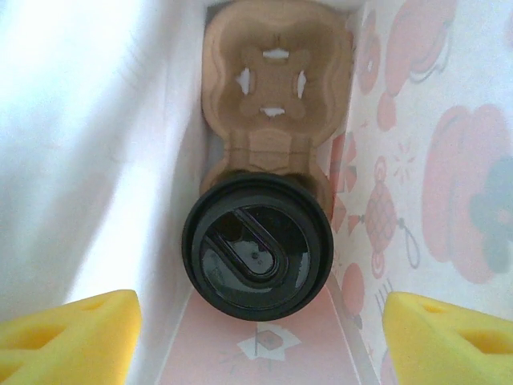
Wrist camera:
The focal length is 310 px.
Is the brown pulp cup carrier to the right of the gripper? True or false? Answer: True
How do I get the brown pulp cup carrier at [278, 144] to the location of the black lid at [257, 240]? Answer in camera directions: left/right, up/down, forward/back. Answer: 1.6 centimetres to the left, 6.2 centimetres down and 6.7 centimetres back
